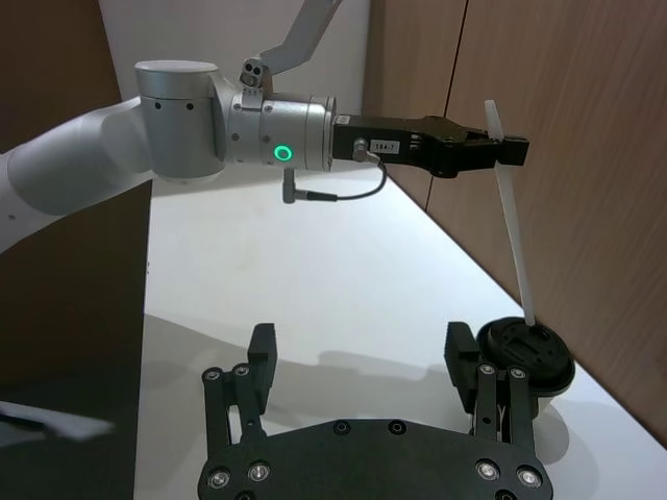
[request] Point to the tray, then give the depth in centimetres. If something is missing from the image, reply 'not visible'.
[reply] not visible
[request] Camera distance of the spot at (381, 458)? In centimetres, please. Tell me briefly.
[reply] Maybe 11.3 centimeters.
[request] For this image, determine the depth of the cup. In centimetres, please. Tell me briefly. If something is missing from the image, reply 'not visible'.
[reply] 37.0 centimeters, roughly.
